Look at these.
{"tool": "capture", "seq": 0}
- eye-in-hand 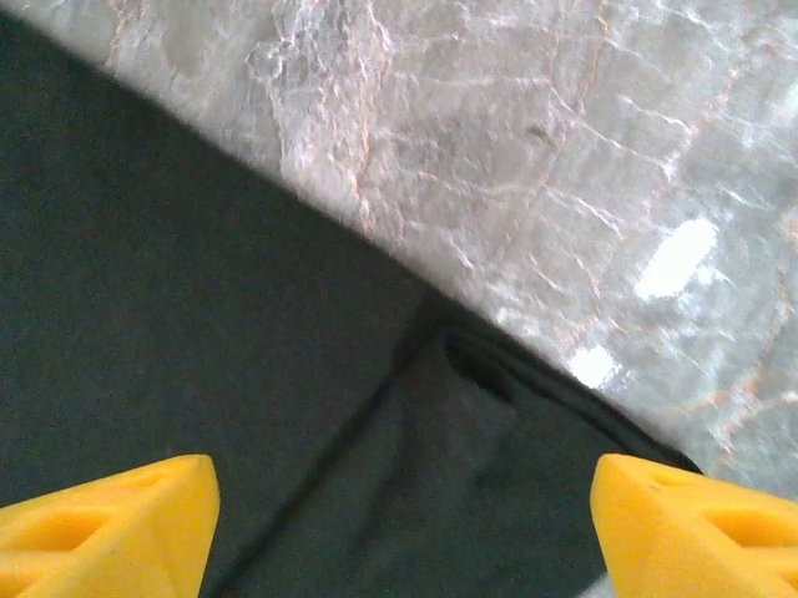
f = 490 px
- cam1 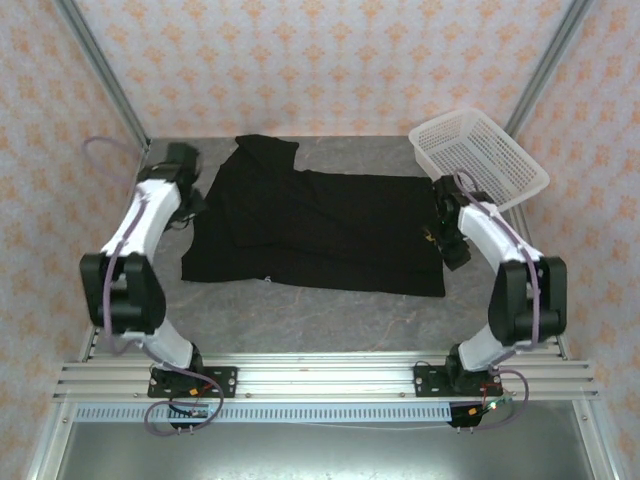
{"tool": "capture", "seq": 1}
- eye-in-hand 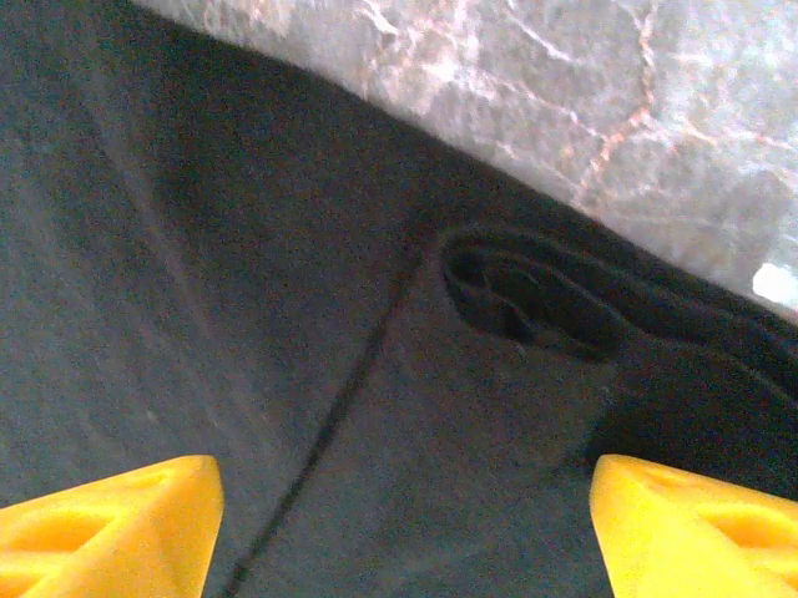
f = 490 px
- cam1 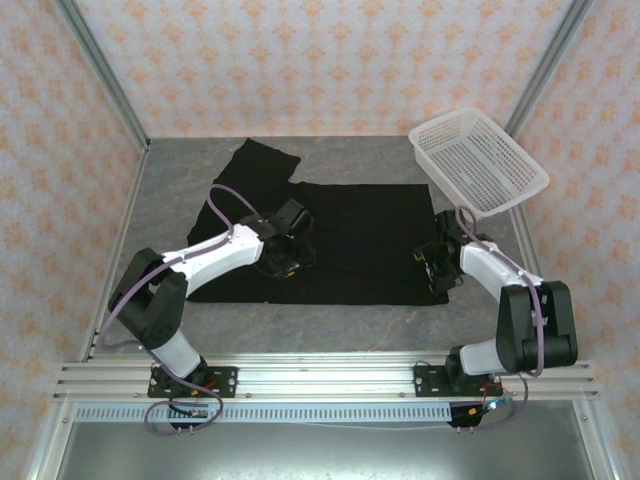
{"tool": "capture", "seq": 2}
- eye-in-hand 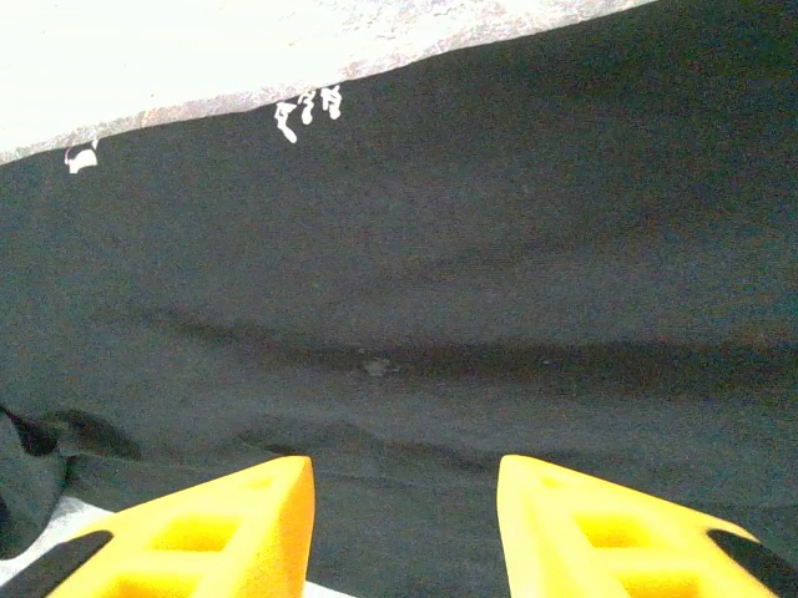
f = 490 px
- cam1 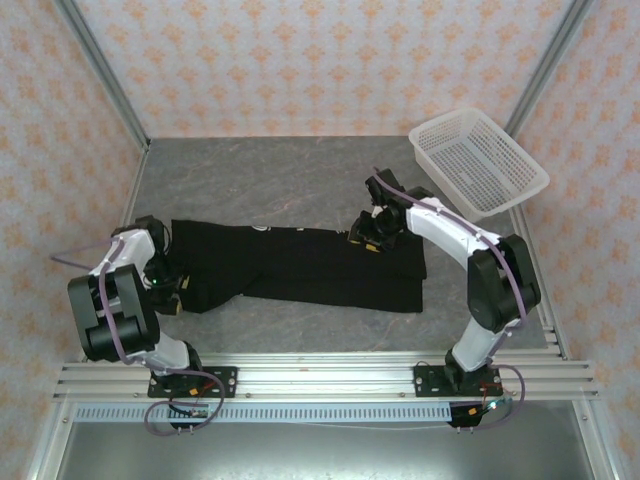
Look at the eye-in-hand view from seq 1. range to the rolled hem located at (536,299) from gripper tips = 42mm
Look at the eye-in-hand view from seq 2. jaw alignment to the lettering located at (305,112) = left by 33mm / up by 56mm
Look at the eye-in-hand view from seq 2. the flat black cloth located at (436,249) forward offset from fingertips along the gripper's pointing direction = 83mm
